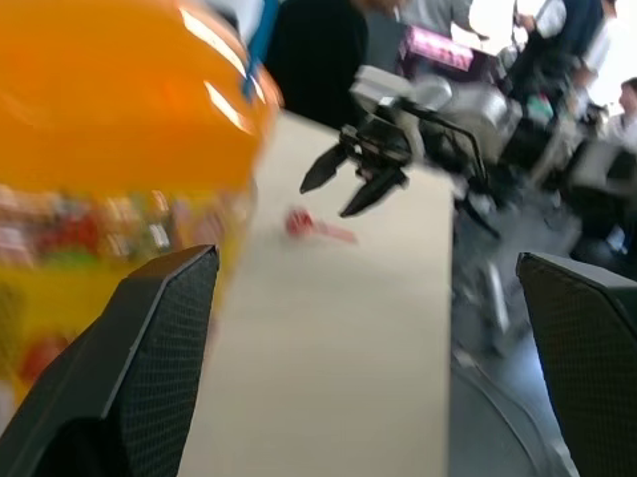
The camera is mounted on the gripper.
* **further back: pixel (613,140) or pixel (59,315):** pixel (613,140)
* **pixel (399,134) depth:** 441 millimetres
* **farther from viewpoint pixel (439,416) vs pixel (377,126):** pixel (377,126)
